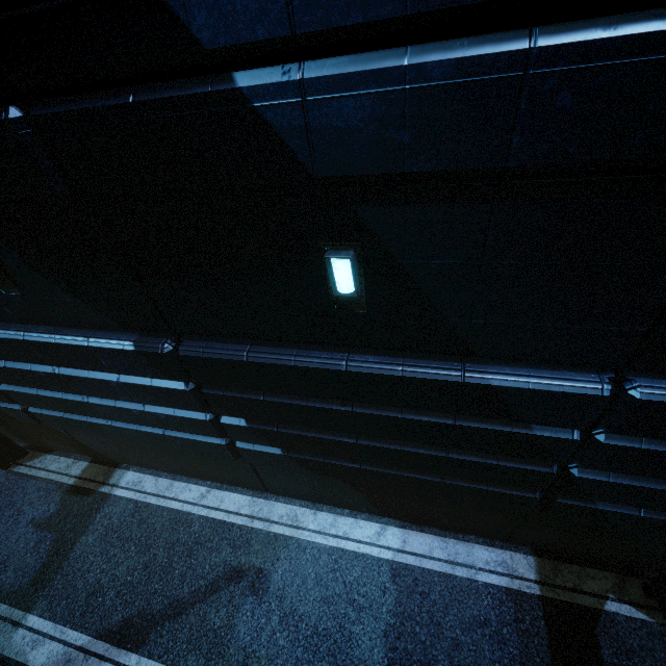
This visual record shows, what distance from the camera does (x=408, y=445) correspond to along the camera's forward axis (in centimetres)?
556

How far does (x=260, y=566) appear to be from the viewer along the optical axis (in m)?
8.01

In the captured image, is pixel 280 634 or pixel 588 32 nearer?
pixel 588 32

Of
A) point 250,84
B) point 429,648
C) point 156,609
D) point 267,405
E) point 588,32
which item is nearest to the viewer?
point 588,32

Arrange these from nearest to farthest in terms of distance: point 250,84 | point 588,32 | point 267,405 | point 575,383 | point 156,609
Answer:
1. point 588,32
2. point 250,84
3. point 575,383
4. point 267,405
5. point 156,609

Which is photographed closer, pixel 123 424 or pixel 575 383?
pixel 575 383

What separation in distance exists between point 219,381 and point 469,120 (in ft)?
15.7

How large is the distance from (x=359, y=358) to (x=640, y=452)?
3773mm

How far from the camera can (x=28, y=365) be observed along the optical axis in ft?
22.6

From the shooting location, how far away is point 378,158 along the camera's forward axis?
265cm

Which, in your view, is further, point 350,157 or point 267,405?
point 267,405

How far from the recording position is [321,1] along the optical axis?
211 cm

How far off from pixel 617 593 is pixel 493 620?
2633mm

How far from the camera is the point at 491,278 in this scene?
3350mm

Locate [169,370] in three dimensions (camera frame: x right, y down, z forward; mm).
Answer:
(-2761, 640, 5609)

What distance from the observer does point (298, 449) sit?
6473 mm

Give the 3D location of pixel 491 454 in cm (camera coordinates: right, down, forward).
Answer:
(241, 184, 507)

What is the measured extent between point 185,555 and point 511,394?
8.77 m

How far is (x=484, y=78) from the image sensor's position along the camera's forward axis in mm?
2180

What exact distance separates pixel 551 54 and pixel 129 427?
9230 millimetres

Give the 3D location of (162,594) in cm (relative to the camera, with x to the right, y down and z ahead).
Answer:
(-400, 616, 784)

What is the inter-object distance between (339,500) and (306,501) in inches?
46.1

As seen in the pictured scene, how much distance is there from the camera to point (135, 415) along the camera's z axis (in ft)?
23.6
